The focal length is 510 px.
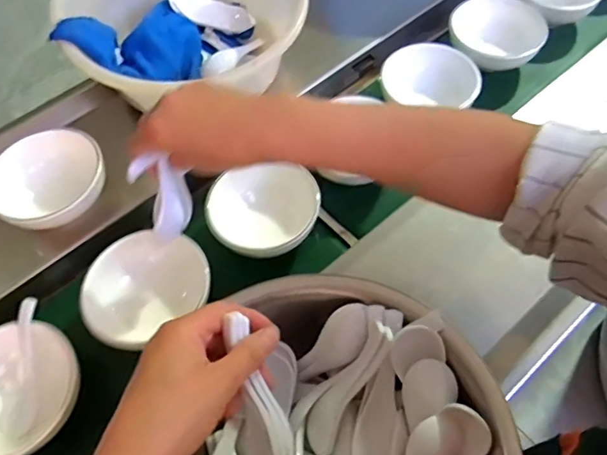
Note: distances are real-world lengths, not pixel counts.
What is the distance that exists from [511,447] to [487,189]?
16.2cm

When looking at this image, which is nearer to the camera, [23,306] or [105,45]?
[23,306]

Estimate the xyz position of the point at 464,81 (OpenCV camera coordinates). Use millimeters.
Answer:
(194, -176, 605)

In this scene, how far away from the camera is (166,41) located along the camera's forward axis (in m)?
0.58

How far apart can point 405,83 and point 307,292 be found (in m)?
0.37

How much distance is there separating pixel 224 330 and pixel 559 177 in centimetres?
22.7

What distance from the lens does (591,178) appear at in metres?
0.28

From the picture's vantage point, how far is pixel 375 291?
1.245 ft

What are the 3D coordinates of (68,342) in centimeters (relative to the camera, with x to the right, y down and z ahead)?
(-21.2, 10.5, 46.3)

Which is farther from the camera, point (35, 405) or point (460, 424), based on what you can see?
point (35, 405)

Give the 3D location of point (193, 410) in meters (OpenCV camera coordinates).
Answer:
(-0.060, 0.100, 0.278)

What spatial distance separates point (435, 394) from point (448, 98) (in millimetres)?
401

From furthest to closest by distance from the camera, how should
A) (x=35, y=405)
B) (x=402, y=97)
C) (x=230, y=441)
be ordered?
(x=402, y=97) → (x=35, y=405) → (x=230, y=441)

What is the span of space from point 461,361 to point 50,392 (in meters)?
0.35

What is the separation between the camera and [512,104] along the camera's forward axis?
64.3 centimetres

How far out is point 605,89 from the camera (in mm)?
681

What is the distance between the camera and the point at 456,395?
0.34 m

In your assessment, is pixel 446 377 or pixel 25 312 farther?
pixel 25 312

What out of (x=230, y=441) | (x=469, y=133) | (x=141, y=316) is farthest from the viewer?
(x=141, y=316)

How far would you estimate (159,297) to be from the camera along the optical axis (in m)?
0.52

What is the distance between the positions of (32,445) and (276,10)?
522 millimetres

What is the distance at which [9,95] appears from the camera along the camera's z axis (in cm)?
191.6

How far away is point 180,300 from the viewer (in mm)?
502
